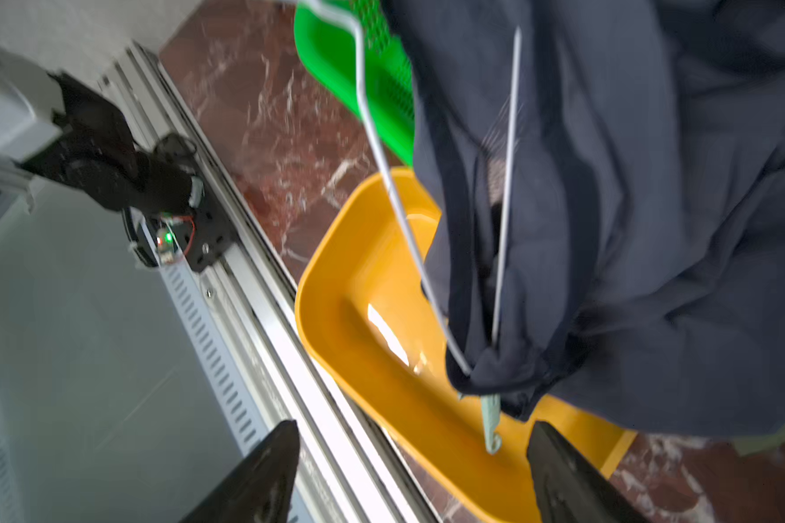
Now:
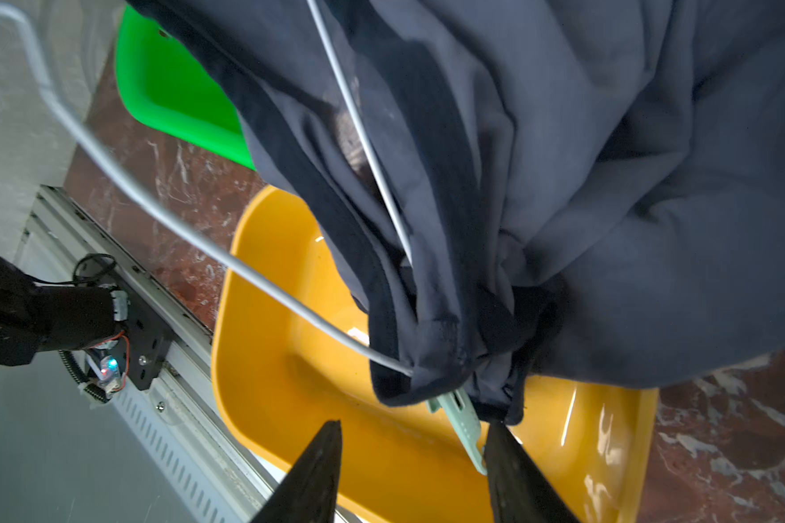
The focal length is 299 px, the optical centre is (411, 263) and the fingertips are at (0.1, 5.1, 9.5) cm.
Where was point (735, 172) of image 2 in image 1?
[737, 316]
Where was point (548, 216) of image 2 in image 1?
[619, 300]
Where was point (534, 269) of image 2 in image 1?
[581, 324]
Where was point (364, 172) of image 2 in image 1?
[495, 208]
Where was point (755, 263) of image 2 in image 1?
[724, 381]
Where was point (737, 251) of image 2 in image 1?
[717, 368]
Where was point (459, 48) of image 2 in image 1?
[614, 177]
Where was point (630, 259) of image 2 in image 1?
[651, 345]
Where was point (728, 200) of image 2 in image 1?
[727, 334]
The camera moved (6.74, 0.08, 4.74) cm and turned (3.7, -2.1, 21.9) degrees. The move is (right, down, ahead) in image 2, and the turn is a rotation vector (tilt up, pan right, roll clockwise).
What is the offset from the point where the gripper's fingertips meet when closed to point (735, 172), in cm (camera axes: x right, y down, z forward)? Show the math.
Same point in image 1: (737, 316)
Lens distortion: small, but non-square pixels can throw off triangulation
Depth by eye ≈ 14.4 cm
Right of the camera ≈ 15.6 cm
Down from the camera ≈ -4.1 cm
Offset = (right, down, depth) - fingertips = (15.6, -4.1, 14.4) - (0.1, 5.1, 9.5) = (15.5, -9.2, 4.9) cm
Would closing now pinch that exact spot? no
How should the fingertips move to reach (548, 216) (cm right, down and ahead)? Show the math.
Same point in image 1: (619, 300)
Lens distortion: small
With the camera's turn undone = (619, 300) rotated by (-3.7, 2.1, -21.9) degrees = (638, 235)
Parallax in x = 638 - 548 = 90 px
Pixels from centre = 638 - 411 = 227 px
Depth = (focal length × move right - pixels from centre × move ahead) / parallax = (299 × 6.74 - 227 × 4.74) / 90 = (2015.26 - 1075.98) / 90 = 939.28 / 90 = 10.4 cm
Right of the camera = (x - centre x) × depth / focal length = (548 - 411) × 10.4 / 299 = 4.8 cm
Down from the camera = (y - centre y) × depth / focal length = (216 - 263) × 10.4 / 299 = -1.6 cm
Offset = (right, down, depth) - fingertips = (4.8, -1.6, 10.4) - (0.1, 5.1, 9.5) = (4.7, -6.7, 0.9) cm
Would closing now pinch that exact spot? no
